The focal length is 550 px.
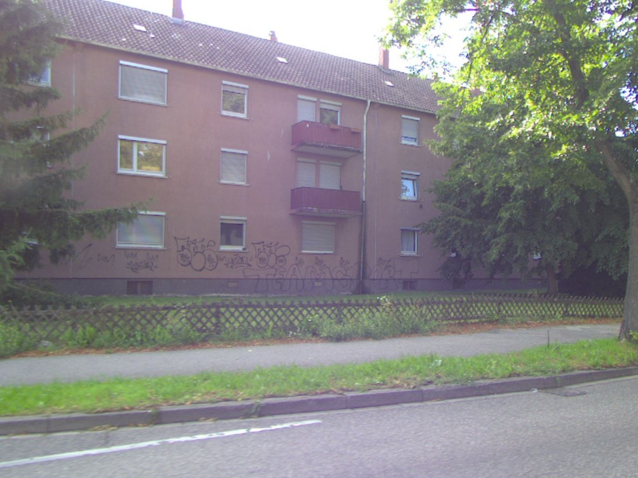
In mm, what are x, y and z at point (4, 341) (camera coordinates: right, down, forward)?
(-4715, 1473, 8154)

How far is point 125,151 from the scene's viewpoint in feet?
83.9

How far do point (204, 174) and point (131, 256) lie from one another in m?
4.42

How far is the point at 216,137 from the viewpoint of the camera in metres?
23.2

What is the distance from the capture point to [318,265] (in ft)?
84.3

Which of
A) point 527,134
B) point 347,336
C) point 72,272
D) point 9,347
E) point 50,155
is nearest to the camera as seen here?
point 9,347

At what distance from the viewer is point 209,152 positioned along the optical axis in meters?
23.0

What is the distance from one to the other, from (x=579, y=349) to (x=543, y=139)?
3.29 m

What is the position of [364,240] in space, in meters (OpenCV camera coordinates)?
(2.20, 0.09, 27.11)

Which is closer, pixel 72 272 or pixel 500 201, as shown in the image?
pixel 72 272

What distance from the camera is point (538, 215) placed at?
2100 centimetres

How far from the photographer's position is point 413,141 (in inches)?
1139

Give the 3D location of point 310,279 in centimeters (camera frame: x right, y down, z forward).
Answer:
(-40, 180, 2550)

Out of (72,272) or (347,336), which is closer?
(347,336)

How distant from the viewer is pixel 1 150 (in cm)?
962

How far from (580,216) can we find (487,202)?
347 cm

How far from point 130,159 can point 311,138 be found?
7676mm

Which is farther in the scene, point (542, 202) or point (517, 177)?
point (542, 202)

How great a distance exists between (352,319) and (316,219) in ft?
49.1

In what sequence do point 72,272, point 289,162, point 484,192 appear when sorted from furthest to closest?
point 289,162 > point 484,192 > point 72,272

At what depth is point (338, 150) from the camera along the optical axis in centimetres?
2609

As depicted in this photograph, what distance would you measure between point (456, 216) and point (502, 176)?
40.3 ft

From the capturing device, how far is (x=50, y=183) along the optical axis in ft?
40.3
